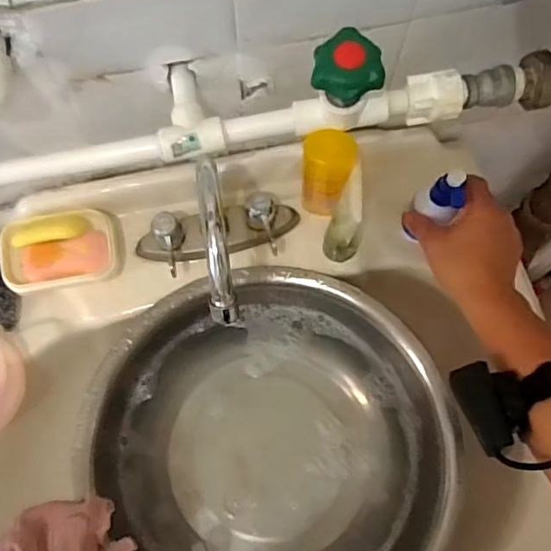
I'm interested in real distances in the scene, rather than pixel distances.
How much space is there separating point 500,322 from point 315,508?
30.8 centimetres

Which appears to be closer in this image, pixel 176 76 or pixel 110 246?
pixel 176 76

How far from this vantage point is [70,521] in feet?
1.270

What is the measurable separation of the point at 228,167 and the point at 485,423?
36.7 cm

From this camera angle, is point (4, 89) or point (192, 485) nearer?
point (4, 89)

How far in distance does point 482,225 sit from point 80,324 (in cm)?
42.8

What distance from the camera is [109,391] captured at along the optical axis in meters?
0.579

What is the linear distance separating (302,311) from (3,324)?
33.3 cm

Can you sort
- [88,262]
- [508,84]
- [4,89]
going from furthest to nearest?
1. [88,262]
2. [508,84]
3. [4,89]

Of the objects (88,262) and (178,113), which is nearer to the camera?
(178,113)

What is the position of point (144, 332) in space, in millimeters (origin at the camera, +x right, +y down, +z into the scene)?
(-141, 62, 598)

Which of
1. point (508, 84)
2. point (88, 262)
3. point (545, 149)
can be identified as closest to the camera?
point (508, 84)

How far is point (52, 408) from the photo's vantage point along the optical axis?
652 millimetres

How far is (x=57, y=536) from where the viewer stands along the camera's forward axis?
38.1 centimetres

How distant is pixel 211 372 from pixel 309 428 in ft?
0.433

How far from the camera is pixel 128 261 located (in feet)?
2.068

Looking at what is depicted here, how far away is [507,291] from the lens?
506 millimetres

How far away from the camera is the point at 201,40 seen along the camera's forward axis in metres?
0.457

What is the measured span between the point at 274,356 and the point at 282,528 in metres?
0.189

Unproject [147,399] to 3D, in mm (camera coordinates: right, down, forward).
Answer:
(-148, 143, 636)

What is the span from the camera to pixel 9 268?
0.590m

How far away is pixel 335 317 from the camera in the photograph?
2.186 ft

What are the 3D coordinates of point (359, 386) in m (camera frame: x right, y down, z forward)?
(0.096, 0.128, 0.642)
